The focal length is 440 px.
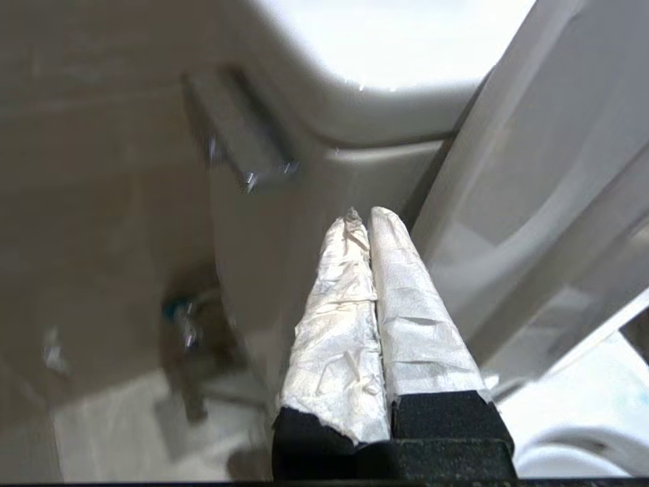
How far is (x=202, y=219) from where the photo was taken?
1.847ft

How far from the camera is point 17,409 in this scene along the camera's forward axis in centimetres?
60.5

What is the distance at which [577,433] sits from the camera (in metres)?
0.444

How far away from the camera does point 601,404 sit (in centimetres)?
45.9

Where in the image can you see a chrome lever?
[241,135]

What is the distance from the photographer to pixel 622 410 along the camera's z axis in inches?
18.03

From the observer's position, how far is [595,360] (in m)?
0.491

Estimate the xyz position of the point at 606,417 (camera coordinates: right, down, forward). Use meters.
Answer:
(0.293, 0.181, 0.451)

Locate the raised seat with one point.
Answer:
(566, 169)

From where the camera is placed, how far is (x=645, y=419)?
456 mm

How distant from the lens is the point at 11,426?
0.574 meters
